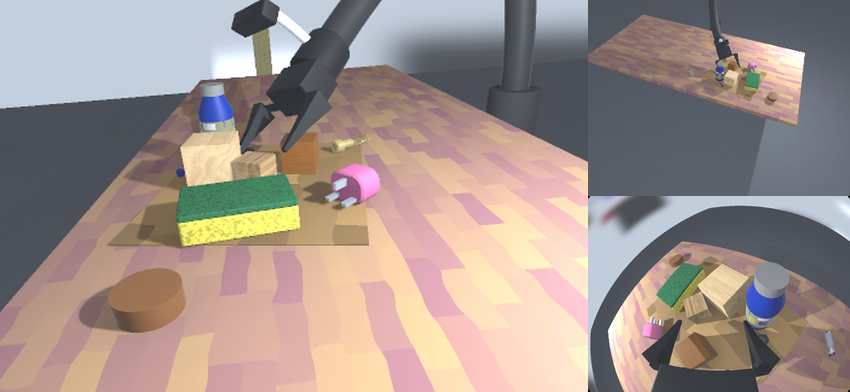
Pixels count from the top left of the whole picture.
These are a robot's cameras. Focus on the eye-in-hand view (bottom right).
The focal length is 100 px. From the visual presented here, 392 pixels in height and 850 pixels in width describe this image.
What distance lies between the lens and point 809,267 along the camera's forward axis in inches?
34.58

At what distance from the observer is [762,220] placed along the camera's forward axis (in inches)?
71.25

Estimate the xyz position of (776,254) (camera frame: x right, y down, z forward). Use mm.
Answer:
(750, -521, 1107)

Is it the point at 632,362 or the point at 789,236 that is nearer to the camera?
the point at 632,362

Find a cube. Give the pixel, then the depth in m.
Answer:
(698, 308), 0.156 m

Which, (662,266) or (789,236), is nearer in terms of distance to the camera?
(662,266)

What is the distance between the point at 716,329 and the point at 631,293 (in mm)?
402

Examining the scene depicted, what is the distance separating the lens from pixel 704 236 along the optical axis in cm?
182.7

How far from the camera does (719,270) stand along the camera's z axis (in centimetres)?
16.2

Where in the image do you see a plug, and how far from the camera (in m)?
(653, 329), 0.162 m

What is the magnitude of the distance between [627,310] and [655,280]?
0.571ft

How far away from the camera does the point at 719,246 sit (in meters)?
1.46

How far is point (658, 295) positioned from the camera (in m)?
0.21

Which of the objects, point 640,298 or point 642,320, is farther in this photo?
point 640,298

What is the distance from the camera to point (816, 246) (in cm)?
103.4

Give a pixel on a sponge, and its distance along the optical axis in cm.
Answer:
[681,285], 20.2 cm

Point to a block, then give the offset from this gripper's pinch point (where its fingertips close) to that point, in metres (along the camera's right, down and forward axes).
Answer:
(695, 351), offset (-0.021, 0.034, -0.031)

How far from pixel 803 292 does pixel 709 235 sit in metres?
2.05

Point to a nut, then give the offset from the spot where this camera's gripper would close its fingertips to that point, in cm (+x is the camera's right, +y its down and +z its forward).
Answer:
(765, 337), offset (8.2, 2.3, -1.5)

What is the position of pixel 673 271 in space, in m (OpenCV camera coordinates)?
(-0.146, -0.073, 0.296)

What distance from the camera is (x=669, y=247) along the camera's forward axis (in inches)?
79.38

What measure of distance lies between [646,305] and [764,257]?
1.28 m

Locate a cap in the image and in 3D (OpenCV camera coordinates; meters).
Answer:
(676, 260), at (-0.138, -0.106, 0.293)
